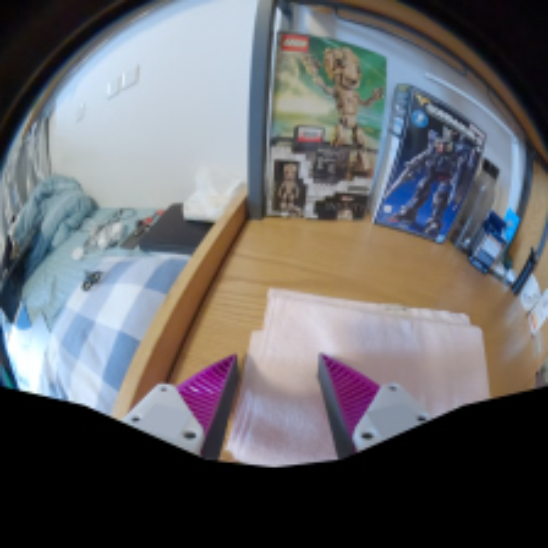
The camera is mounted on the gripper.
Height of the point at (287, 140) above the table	5.8 inches.
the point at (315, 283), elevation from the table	0.0 inches.
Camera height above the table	8.6 inches.
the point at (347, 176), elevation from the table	3.7 inches.
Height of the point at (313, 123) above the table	7.2 inches.
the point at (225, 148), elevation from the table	3.0 inches.
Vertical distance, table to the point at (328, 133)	6.6 inches.
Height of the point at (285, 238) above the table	0.0 inches.
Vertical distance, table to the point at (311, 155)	4.9 inches.
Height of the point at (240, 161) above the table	1.5 inches.
